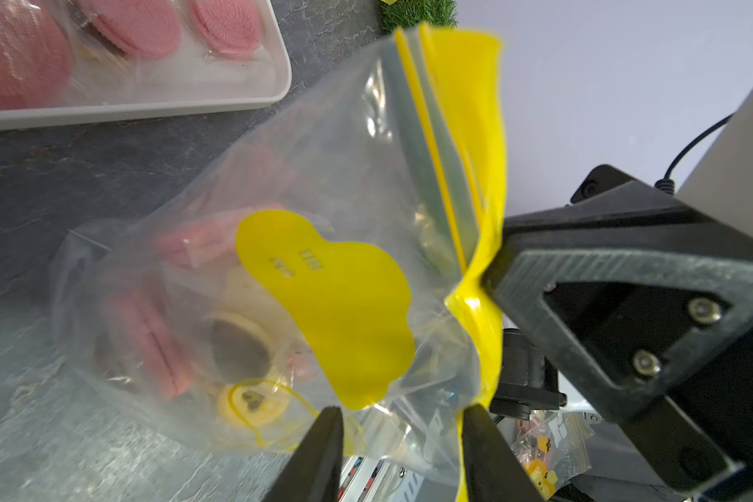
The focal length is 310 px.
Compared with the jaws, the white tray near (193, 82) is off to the left.
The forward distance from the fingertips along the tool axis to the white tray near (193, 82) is 146 mm.
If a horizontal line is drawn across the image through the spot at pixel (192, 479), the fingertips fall above it.
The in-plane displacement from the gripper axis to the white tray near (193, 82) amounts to 121 mm to the left and 85 mm up.
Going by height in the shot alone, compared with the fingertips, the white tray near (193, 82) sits higher.
